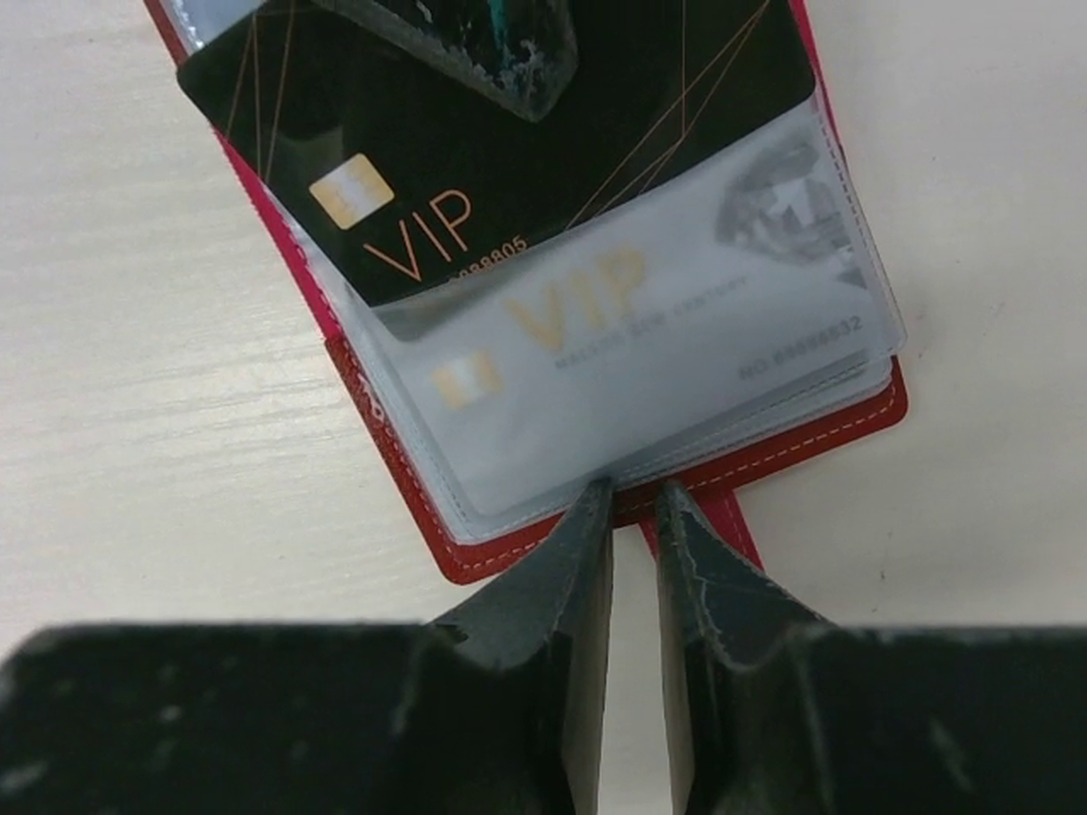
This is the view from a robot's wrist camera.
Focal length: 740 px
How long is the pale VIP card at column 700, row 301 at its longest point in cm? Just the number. 8.6
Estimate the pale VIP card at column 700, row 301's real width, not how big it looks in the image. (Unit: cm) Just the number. 4.2
